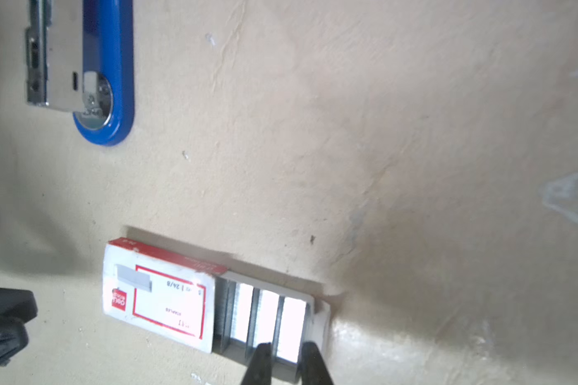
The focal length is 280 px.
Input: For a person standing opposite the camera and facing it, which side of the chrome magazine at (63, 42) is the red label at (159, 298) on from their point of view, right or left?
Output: left
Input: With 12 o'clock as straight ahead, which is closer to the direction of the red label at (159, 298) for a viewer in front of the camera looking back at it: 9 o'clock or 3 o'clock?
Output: 3 o'clock
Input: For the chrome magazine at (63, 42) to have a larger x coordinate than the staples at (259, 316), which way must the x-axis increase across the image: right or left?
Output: left
